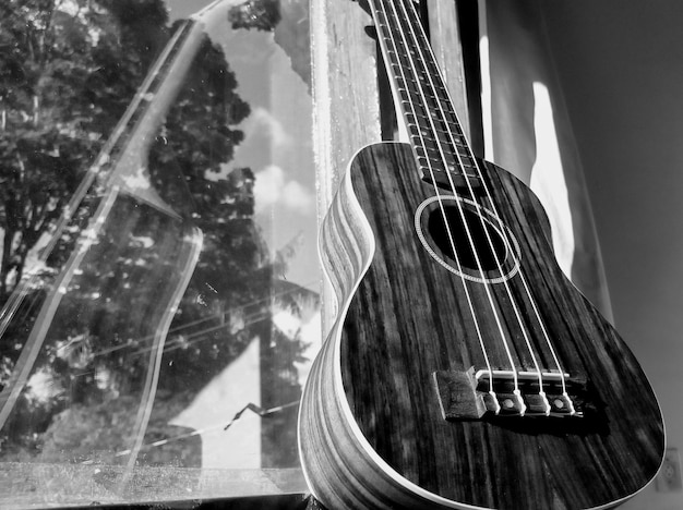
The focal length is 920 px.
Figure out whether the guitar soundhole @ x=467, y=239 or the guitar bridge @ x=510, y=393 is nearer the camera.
the guitar bridge

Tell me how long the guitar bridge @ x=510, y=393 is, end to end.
~7.3 cm

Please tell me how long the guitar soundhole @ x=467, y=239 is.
~6.7 cm

